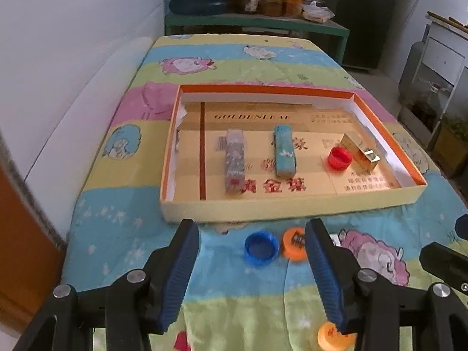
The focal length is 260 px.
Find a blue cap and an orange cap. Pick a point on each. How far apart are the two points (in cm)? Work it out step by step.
Blue cap: pixel (261, 248), depth ≈ 22.2 cm
Orange cap: pixel (295, 244), depth ≈ 22.0 cm
Offset across the image ≈ 3.0 cm
Depth offset = 22.2 − 22.0 = 0.2 cm
Distance = √(offset across the image² + depth offset²) = √(3.0² + 0.2²) = 3.0 cm
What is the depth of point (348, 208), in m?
0.26
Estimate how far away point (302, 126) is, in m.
0.38
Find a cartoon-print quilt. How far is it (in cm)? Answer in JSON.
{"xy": [256, 329], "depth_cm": 16.9}
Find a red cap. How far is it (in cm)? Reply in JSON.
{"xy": [339, 159], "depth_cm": 32.8}
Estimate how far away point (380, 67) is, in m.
2.27
